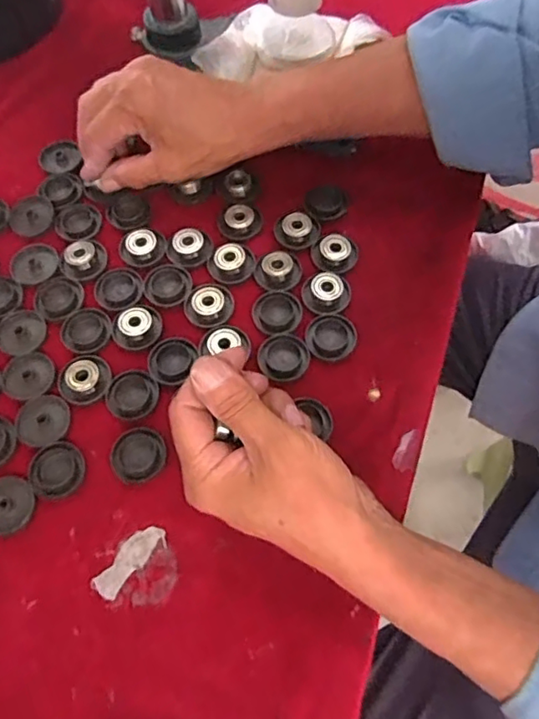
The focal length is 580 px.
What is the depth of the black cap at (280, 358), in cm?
38.2
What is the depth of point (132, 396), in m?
0.37
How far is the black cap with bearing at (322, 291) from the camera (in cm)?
39.5
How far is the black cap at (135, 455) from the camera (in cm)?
35.3
